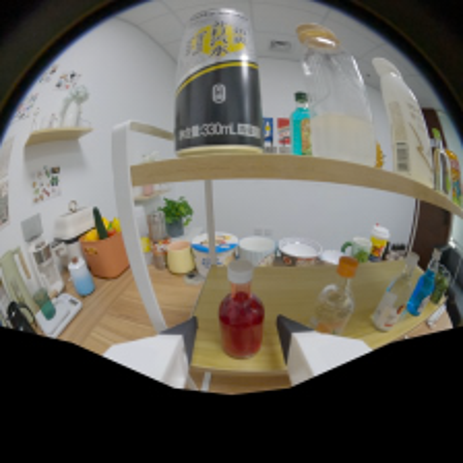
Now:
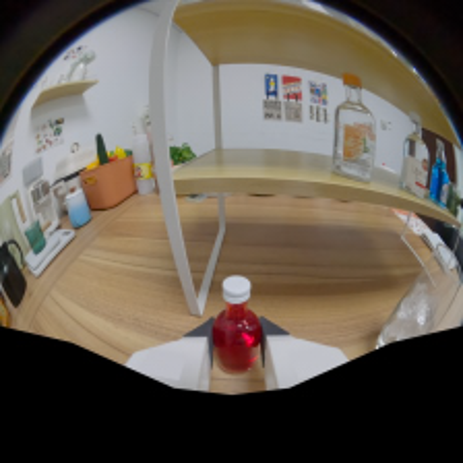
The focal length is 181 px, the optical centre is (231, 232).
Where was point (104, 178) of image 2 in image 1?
[104, 251]
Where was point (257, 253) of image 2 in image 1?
hidden
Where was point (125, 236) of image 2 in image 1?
[131, 320]
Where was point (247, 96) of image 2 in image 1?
hidden
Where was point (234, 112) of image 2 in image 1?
hidden
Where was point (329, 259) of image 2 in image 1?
hidden
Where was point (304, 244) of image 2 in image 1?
hidden
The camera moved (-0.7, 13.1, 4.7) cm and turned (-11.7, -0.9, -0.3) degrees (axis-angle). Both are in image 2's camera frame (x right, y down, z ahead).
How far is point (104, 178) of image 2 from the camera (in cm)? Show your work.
Match in image 1: (104, 251)
Lens distortion: too large to triangulate
Depth by eye ≈ 43.4 cm
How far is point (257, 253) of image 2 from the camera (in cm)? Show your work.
Match in image 1: hidden, so can't triangulate
Depth by eye ≈ 29.8 cm
